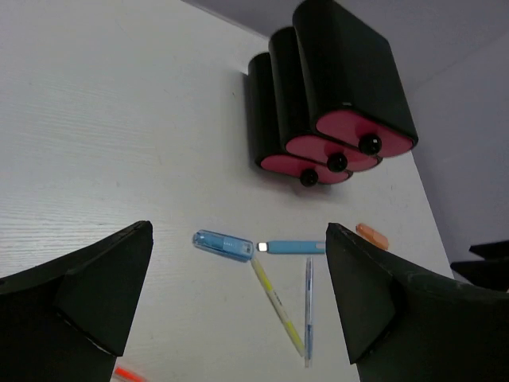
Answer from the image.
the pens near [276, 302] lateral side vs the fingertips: right
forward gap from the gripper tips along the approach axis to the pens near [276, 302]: 74 mm
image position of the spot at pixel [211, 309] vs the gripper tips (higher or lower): lower
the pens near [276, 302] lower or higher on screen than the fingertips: lower
